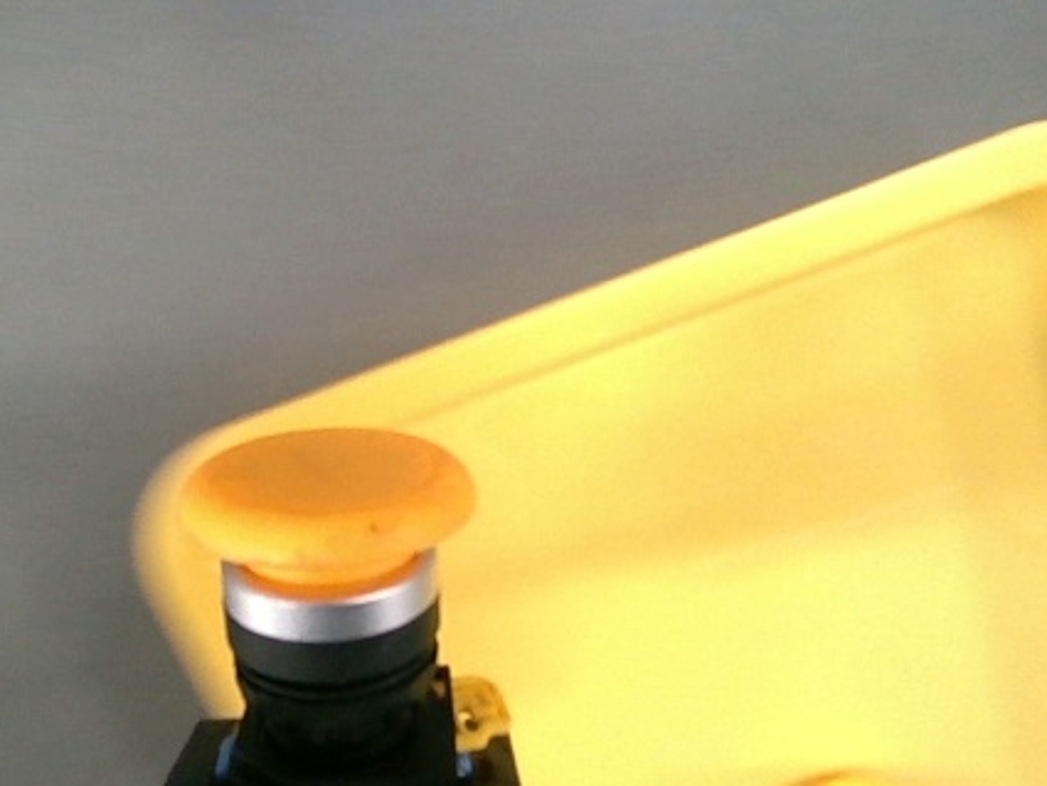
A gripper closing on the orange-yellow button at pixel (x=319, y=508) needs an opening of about 0.037 m.
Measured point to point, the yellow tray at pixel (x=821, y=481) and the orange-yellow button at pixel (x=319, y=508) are 0.197 m apart.
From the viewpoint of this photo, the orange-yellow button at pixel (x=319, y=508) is 0.121 m away.
